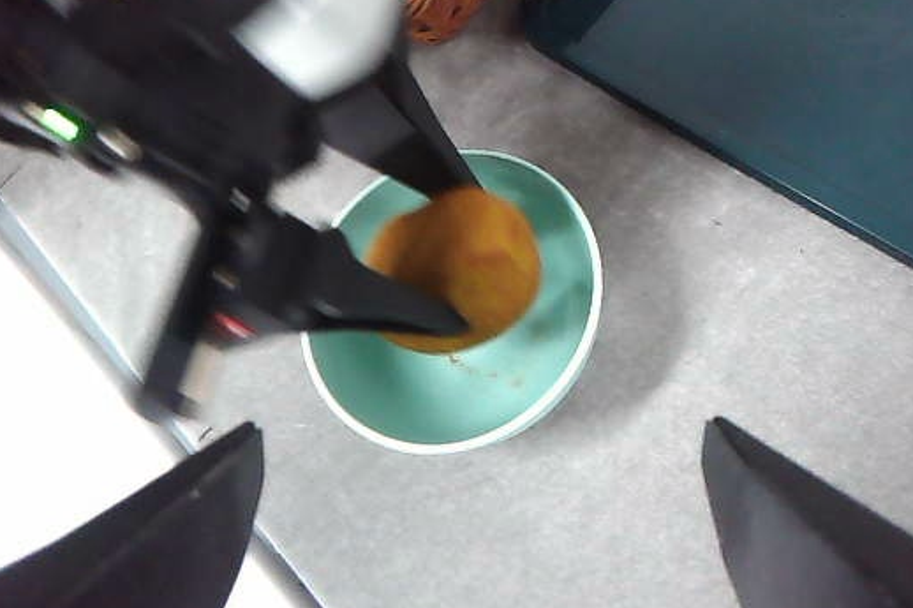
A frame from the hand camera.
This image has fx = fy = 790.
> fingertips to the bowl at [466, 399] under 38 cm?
Yep.
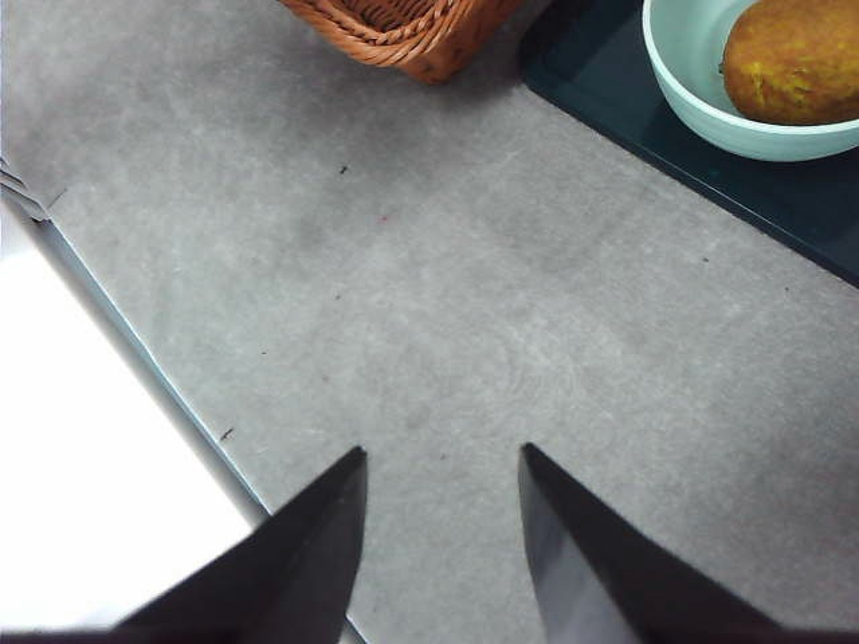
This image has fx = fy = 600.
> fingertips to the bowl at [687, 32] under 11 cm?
Nope.
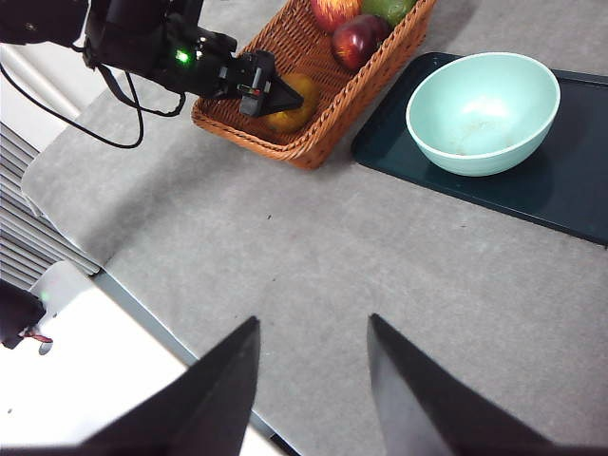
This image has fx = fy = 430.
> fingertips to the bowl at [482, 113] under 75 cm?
Yep.
